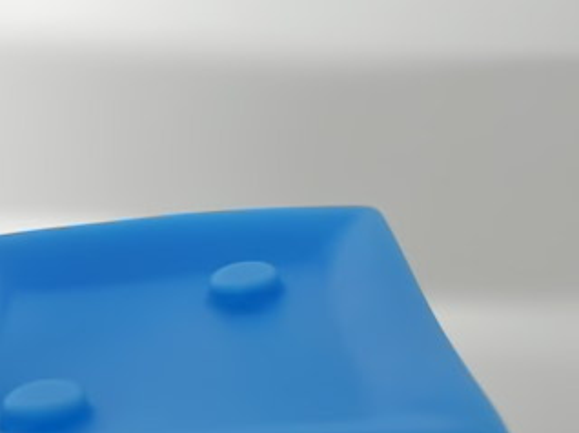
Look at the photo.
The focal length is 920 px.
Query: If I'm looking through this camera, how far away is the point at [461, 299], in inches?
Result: 9.0
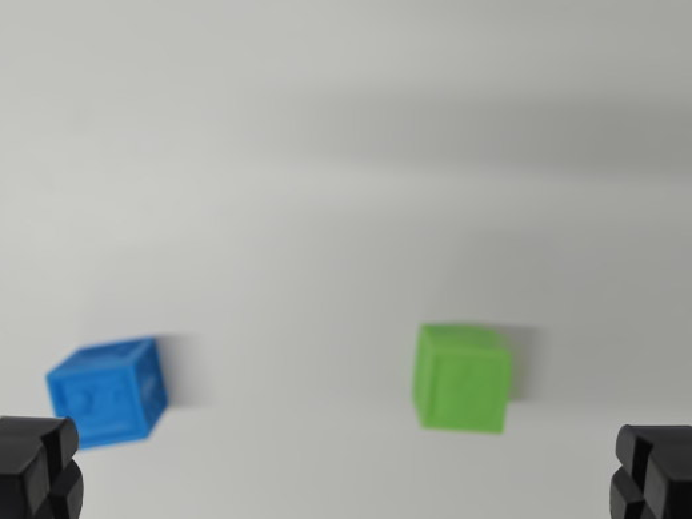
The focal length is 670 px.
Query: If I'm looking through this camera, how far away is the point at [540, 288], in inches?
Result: 18.6
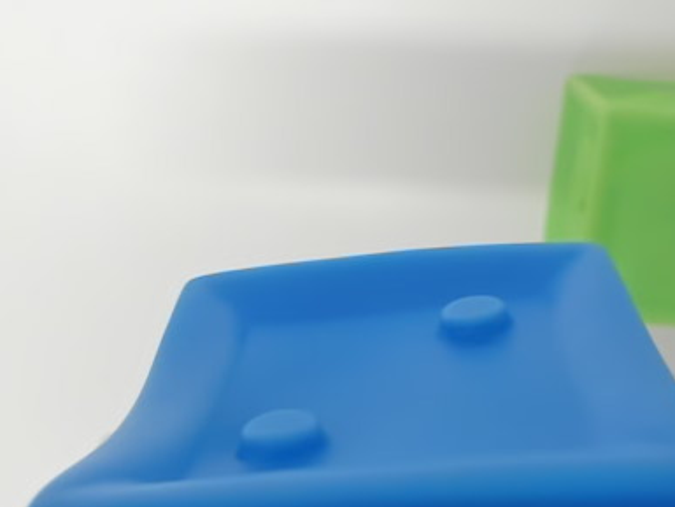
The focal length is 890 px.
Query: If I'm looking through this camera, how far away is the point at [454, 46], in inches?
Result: 9.8
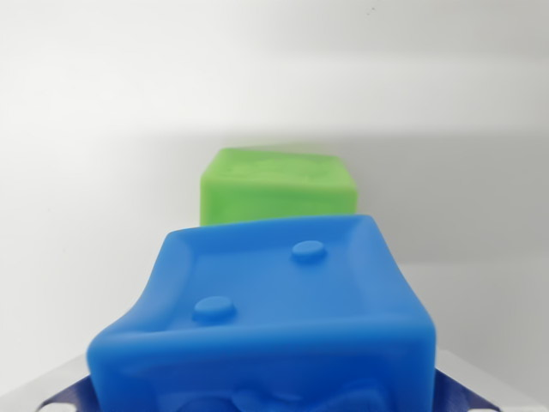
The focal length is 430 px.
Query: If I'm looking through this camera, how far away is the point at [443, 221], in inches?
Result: 7.8
